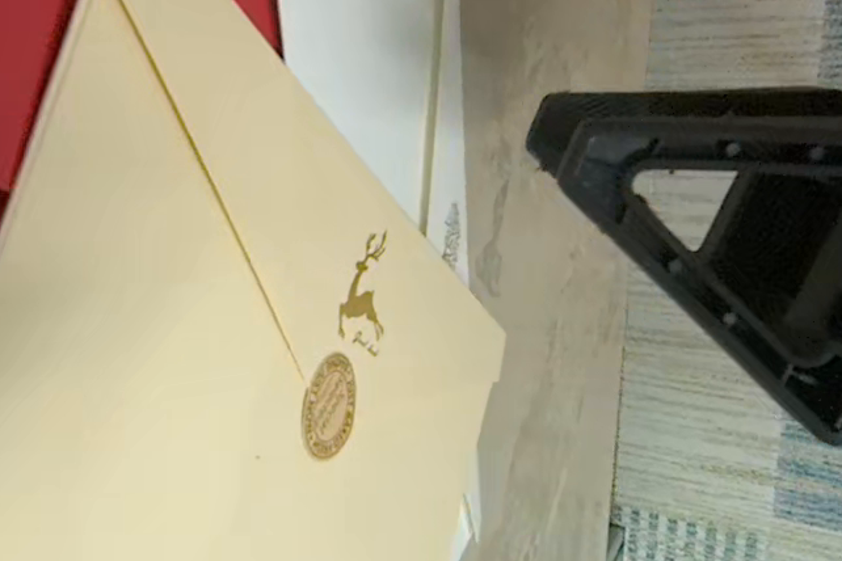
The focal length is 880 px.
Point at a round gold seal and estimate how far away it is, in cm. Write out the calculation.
Pixel: (329, 399)
Edge pixels: (323, 459), (334, 352)
Size in the image = sqrt((334 - 323)^2 + (459 - 352)^2) = 108 px
Real size ≈ 2.5 cm
Depth = focal length * real size / size in the image = 880 * 2.5 / 108 = 20.4 cm
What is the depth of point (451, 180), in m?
0.277
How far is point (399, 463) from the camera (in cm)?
25.4
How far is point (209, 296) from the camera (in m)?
0.169
